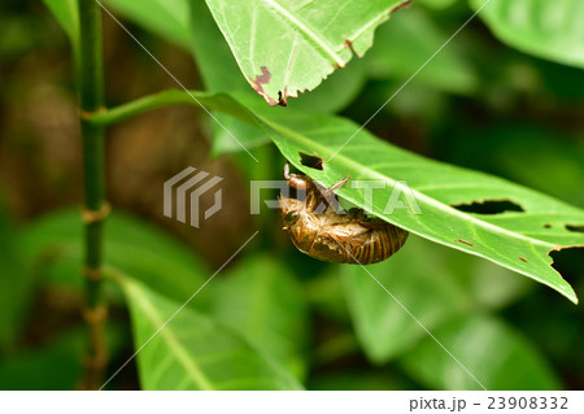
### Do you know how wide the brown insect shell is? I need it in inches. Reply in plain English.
Side to side, the width of the brown insect shell is about 0.5 in.

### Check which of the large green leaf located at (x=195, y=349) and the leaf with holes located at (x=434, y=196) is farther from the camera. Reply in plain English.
Of the pair the large green leaf located at (x=195, y=349) and the leaf with holes located at (x=434, y=196), the one farther out is the large green leaf.

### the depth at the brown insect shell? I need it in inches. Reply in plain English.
In this image, the depth of the brown insect shell is roughly 8.7 in.

